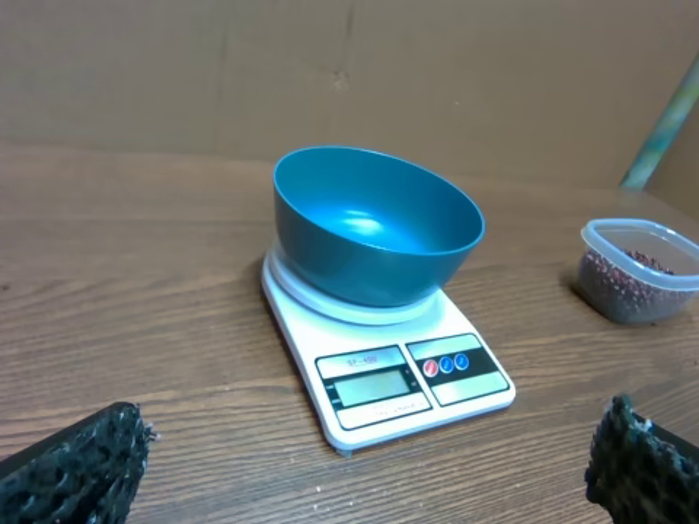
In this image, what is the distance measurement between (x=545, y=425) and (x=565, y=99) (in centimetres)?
63.0

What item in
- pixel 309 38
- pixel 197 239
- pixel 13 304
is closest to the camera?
pixel 13 304

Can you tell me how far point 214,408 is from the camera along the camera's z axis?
0.295 metres

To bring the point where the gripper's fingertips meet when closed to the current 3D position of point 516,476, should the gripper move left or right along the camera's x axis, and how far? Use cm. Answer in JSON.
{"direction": "right", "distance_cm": 10.3}

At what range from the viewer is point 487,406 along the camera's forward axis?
0.327 meters

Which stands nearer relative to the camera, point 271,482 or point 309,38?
point 271,482

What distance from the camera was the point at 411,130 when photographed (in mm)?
699

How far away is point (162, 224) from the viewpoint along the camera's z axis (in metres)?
0.448

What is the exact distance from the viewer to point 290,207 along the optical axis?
0.314 metres

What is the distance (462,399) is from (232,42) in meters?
0.459

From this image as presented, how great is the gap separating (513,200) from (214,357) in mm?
557

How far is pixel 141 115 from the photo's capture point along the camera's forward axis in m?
0.551

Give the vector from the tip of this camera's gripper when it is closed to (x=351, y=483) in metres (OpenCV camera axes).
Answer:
(-0.003, 0.094, 0.177)

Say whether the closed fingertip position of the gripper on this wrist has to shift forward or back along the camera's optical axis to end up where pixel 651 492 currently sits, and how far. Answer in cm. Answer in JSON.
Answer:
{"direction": "back", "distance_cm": 1.9}

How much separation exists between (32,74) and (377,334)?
440 mm

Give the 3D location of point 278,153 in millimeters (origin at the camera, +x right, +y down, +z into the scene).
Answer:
(-93, -145, 640)

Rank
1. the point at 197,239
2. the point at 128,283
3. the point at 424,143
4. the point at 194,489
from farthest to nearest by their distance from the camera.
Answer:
1. the point at 424,143
2. the point at 197,239
3. the point at 128,283
4. the point at 194,489

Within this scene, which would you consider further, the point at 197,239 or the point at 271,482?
the point at 197,239

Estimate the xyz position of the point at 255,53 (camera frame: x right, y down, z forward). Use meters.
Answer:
(-0.109, -0.244, 0.559)

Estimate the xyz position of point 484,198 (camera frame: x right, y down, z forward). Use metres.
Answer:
(0.205, -0.096, 0.707)

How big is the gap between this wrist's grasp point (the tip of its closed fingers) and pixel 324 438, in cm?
21.3

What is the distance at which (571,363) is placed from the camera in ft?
1.353

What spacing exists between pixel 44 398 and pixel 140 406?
51 mm

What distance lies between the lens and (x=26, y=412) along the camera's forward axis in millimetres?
267

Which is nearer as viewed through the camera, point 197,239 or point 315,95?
point 197,239

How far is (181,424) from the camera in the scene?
0.281 metres

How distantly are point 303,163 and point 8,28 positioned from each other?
0.321m
